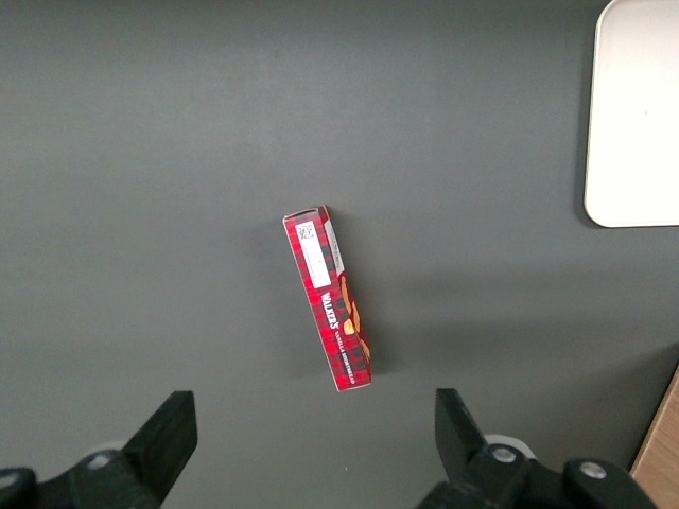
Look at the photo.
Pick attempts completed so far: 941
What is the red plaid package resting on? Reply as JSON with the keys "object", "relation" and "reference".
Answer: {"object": "red plaid package", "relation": "on", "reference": "gray surface"}
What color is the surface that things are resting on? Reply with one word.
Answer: Gray
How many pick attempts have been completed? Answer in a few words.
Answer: 941 pick attempts
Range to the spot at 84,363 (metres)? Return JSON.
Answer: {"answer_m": 0.614}
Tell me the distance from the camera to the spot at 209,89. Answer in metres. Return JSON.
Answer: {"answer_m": 0.522}
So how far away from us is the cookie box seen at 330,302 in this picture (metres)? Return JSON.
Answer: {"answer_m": 0.466}
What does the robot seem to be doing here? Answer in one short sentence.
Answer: It seems to be getting ready to pick up a small box.
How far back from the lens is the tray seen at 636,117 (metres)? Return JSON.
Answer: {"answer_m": 0.491}
